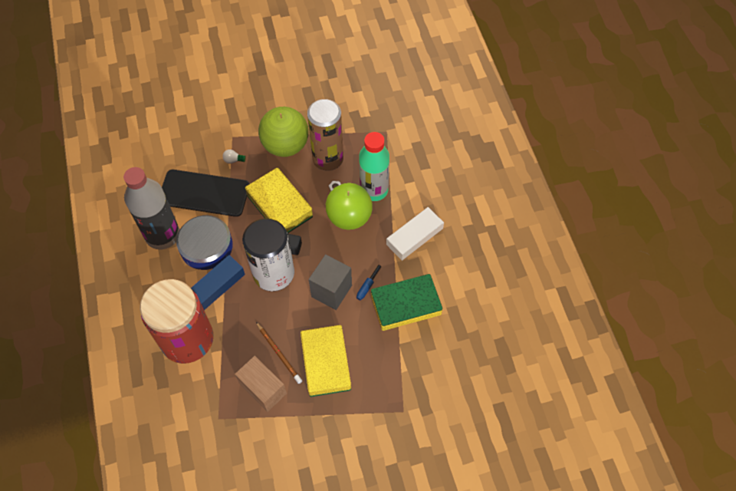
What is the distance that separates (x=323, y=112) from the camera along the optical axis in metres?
1.244

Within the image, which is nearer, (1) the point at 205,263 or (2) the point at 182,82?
(1) the point at 205,263

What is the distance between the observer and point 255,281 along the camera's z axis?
1.239 m

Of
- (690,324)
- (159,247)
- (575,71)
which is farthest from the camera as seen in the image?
(575,71)

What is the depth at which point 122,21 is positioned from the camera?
151.2 centimetres

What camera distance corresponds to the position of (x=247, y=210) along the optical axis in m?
1.317

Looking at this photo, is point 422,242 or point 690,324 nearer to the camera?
point 422,242

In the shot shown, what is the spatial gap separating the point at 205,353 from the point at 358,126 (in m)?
0.478

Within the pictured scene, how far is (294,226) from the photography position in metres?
1.293

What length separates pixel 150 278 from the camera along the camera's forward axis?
1260 mm

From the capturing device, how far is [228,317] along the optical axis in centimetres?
122.8

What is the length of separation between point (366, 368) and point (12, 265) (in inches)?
56.08

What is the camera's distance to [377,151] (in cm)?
121.3

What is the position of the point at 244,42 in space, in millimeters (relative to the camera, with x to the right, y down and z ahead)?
(-231, -378, 1486)

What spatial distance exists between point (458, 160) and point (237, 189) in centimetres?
37.8

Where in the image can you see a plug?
(367, 285)

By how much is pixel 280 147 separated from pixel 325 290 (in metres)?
0.274

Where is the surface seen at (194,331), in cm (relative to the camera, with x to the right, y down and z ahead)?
(-24.3, 12.1, 111.6)
